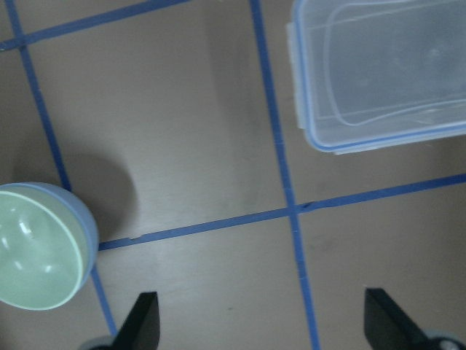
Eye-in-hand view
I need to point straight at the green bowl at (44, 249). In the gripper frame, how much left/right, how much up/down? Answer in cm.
left by 23.2 cm, then down by 5.4 cm
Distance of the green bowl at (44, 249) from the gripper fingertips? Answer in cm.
32.8 cm
